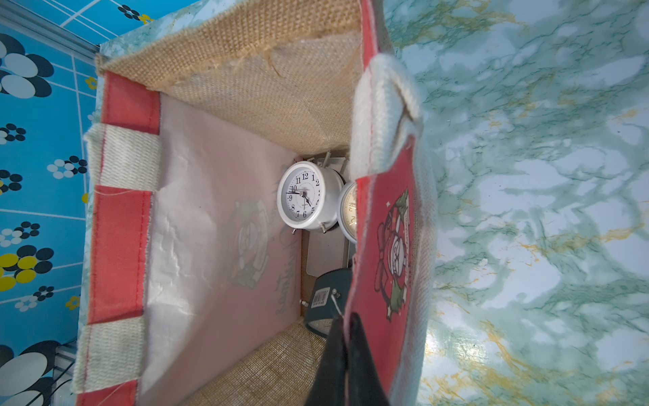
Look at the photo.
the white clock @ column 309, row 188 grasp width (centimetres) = 8.1
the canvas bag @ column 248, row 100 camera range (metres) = 0.184
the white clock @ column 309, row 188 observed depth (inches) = 11.5
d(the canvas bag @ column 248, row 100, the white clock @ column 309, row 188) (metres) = 0.130
